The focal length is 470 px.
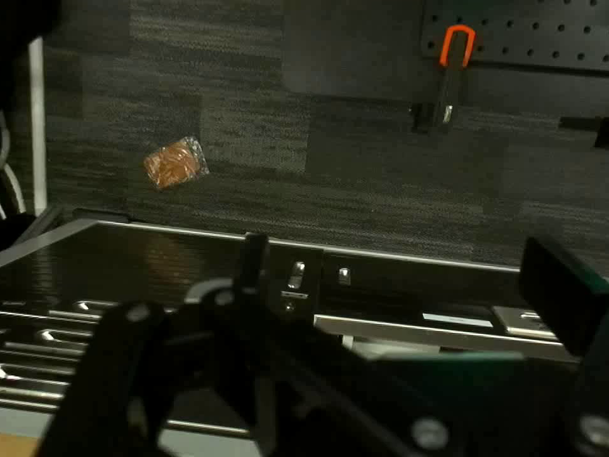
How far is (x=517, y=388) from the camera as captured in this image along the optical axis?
3.39 inches

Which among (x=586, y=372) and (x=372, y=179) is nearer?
(x=586, y=372)

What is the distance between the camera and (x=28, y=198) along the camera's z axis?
1537 mm

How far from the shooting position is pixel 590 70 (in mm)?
491

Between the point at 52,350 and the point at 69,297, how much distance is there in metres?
0.200

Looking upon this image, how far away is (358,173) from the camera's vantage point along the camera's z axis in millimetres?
1412

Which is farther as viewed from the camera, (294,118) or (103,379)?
(294,118)

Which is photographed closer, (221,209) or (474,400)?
(474,400)

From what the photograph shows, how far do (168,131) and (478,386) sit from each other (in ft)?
4.832

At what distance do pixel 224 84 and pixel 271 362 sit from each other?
1406 mm

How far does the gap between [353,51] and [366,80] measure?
0.035 m

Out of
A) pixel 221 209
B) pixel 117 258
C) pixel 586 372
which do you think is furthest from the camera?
pixel 221 209

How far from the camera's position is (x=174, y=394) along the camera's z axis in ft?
0.376

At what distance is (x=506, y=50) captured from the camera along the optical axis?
0.506m

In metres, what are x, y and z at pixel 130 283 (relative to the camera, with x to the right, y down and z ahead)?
(-0.344, 0.109, 0.928)

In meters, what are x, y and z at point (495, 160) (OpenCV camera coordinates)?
(0.562, -0.199, 1.362)

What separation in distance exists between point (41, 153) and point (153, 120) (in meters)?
0.394

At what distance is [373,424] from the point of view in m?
0.070

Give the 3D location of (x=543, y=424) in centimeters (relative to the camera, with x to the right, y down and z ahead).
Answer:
(4.0, 3.3, 7.6)

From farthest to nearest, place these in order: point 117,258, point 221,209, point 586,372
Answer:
point 221,209 → point 117,258 → point 586,372

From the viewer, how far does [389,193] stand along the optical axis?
4.641ft

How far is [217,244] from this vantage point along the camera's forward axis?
122.6 centimetres

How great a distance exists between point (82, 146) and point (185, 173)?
342mm
